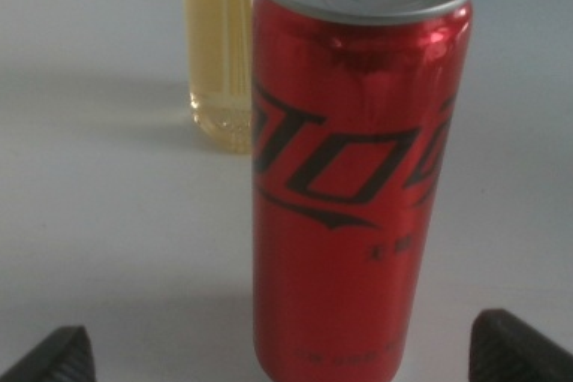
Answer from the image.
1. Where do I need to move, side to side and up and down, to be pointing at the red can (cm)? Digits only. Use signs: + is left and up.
(-2.0, 1.8)
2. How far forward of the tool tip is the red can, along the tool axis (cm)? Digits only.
6.0
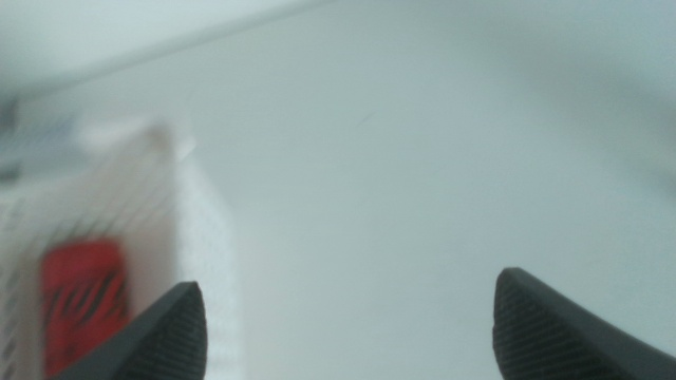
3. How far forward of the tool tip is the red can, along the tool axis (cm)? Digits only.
19.0
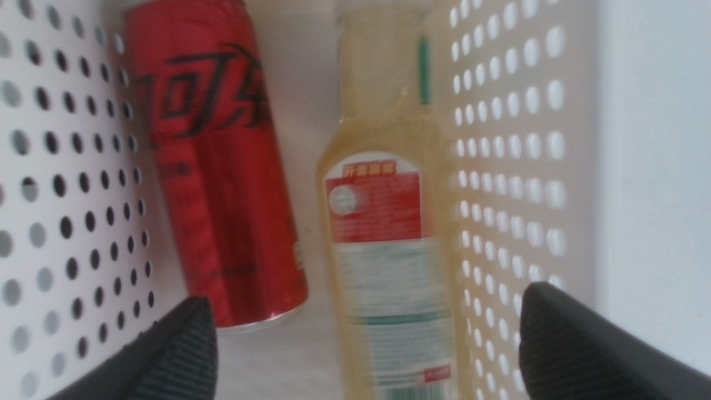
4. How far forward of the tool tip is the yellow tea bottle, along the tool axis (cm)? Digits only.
8.6
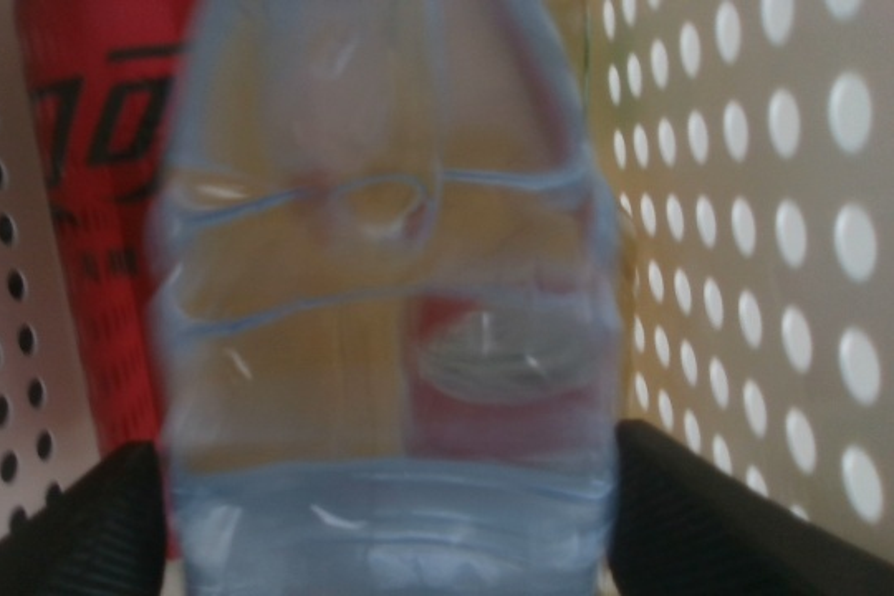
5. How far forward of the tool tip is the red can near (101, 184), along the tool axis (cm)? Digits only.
10.2
